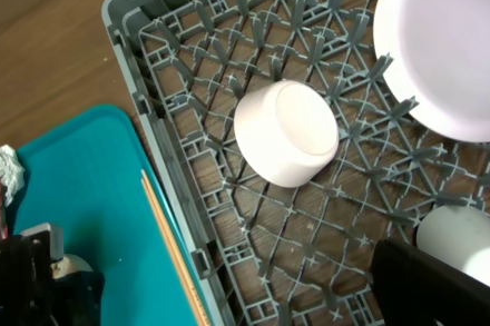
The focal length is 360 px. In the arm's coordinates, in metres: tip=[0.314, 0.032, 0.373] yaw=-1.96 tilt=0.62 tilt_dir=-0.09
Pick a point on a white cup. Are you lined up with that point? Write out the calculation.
White cup: pixel (284, 118)
Where the gripper would land if it went straight down: (265, 199)
Error right in the picture ≈ 0.025 m
Error up in the picture ≈ 0.084 m
Picture right, in the arm's axes = (cos(yaw), sin(yaw)) = (cos(-1.96), sin(-1.96)) = (-0.379, -0.925)
Picture up, in the arm's axes = (-sin(yaw), cos(yaw)) = (0.925, -0.379)
Move = error right × picture right + error up × picture up = 0.025 × (-0.379, -0.925) + 0.084 × (0.925, -0.379) = (0.068, -0.055) m
Target = tip + move = (0.314, 0.032) + (0.068, -0.055) = (0.382, -0.023) m
Length of the move = √(0.068² + (-0.055)²) = 0.087 m
Lined up (within 0.02 m)? 0.087 ≥ 0.02, so no
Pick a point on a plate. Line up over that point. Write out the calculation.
Plate: pixel (469, 8)
Where the gripper would land if it went straight down: (265, 199)
Error right in the picture ≈ 0.187 m
Error up in the picture ≈ 0.173 m
Picture right, in the arm's axes = (cos(yaw), sin(yaw)) = (cos(-1.96), sin(-1.96)) = (-0.379, -0.925)
Picture up, in the arm's axes = (-sin(yaw), cos(yaw)) = (0.925, -0.379)
Move = error right × picture right + error up × picture up = 0.187 × (-0.379, -0.925) + 0.173 × (0.925, -0.379) = (0.089, -0.239) m
Target = tip + move = (0.314, 0.032) + (0.089, -0.239) = (0.403, -0.207) m
Length of the move = √(0.089² + (-0.239)²) = 0.255 m
Already lined up (within 0.02 m)? 0.255 ≥ 0.02, so no
